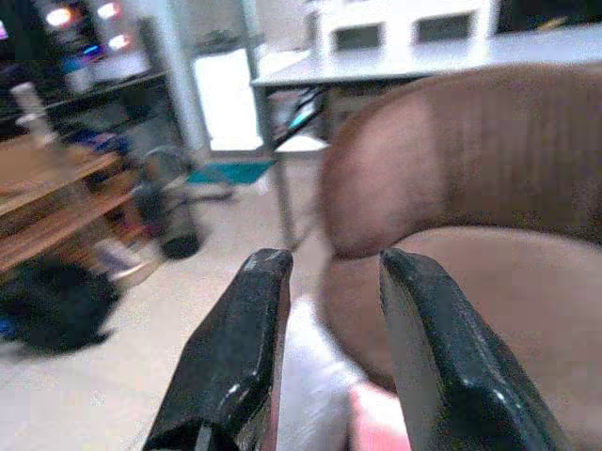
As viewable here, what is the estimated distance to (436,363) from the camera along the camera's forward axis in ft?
0.200

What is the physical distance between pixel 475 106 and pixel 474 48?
476 mm

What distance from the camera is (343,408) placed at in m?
0.623

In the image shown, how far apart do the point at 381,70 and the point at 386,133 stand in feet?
1.087

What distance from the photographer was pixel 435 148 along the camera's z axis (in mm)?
862

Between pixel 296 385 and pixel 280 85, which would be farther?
pixel 280 85

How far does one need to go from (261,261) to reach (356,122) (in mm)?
810

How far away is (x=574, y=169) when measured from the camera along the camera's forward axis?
79.2cm

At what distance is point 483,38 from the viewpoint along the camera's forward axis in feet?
4.355

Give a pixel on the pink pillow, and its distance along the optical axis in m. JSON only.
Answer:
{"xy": [377, 423], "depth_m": 0.563}

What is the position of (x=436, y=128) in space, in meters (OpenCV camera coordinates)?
(0.301, -0.224, 0.860)

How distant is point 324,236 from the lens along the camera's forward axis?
851 mm

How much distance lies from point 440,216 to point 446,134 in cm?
19.1

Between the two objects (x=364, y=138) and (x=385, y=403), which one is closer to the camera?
(x=385, y=403)

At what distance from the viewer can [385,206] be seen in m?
0.831

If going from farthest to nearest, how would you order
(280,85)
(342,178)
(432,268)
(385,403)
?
1. (280,85)
2. (342,178)
3. (385,403)
4. (432,268)

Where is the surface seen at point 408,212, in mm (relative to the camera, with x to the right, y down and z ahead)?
(241, -32, 877)

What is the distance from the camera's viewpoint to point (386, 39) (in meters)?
1.485
